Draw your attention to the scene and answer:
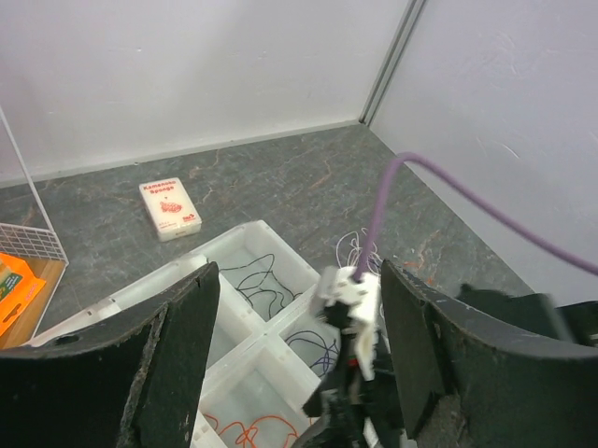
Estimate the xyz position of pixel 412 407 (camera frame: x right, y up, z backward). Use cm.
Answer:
(3.2, -5.4, -10.8)

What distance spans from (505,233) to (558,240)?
0.336 ft

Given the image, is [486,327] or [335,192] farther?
[335,192]

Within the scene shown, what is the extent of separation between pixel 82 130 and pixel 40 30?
0.161 metres

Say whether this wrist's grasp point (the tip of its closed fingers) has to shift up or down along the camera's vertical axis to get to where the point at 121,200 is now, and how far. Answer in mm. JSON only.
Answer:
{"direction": "up", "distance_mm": 61}

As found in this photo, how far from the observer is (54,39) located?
1.638 ft

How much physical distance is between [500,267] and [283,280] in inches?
18.50

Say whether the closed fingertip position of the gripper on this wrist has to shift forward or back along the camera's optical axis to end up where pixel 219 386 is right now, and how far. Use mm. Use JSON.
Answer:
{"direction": "forward", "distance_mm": 254}

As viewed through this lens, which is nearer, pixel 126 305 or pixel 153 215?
pixel 126 305

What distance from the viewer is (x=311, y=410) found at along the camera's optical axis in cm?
35.1

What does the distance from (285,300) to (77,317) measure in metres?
0.275

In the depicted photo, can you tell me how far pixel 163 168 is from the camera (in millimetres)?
687

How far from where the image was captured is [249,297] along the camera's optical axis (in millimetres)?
552

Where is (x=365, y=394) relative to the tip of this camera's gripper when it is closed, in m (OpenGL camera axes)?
(0.044, -0.098, -0.103)

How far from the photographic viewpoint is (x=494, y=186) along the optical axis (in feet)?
2.573

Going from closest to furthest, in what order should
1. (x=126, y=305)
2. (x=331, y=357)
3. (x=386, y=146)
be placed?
(x=126, y=305) → (x=331, y=357) → (x=386, y=146)

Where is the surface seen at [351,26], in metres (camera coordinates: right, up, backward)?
(0.099, 0.418, -0.767)

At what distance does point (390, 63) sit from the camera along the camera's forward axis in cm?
89.4

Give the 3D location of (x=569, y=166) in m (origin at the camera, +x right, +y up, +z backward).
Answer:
(0.483, 0.107, -0.662)

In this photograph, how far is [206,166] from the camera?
28.36 inches

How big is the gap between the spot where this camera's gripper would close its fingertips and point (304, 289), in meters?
0.398

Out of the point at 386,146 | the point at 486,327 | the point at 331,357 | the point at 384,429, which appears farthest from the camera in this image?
the point at 386,146

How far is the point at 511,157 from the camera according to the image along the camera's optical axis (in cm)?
74.0

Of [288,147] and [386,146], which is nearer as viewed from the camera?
[288,147]

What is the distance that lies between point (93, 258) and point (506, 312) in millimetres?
537

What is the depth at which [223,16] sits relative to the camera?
60.4 centimetres

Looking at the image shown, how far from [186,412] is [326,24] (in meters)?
0.775
